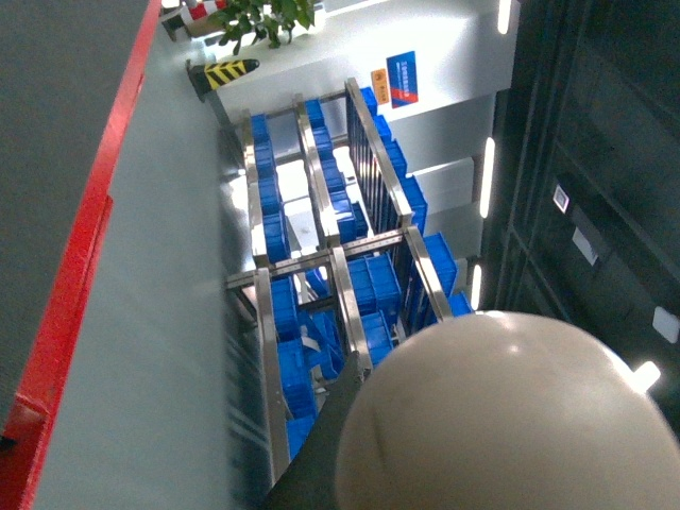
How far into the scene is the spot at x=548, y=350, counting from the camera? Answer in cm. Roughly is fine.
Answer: roughly 9 centimeters
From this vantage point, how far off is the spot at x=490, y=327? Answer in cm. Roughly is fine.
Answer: roughly 10 centimeters
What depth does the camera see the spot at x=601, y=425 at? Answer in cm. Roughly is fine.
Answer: roughly 8 centimeters
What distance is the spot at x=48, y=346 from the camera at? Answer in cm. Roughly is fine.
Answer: roughly 29 centimeters
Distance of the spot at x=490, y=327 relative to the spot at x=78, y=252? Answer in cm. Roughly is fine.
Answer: roughly 36 centimeters
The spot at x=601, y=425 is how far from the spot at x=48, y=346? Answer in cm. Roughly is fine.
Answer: roughly 33 centimeters
